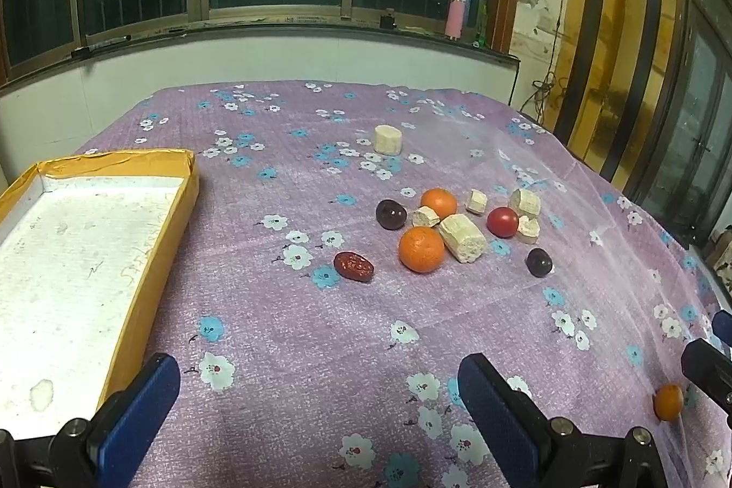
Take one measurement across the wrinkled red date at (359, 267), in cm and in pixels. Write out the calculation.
Actual span ≈ 2.9 cm
Edges: (333, 260), (374, 272)
Span in pixels = sqrt((374 - 333)^2 + (272 - 260)^2) = 43 px
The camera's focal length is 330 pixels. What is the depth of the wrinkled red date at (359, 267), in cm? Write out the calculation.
Distance = focal length * actual span / span in pixels = 330 * 2.9 / 43 = 22.3 cm
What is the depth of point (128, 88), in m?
1.130
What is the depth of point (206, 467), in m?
0.137
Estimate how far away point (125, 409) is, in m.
0.071
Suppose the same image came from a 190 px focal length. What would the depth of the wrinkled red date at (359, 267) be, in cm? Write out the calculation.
Distance = focal length * actual span / span in pixels = 190 * 2.9 / 43 = 12.8 cm
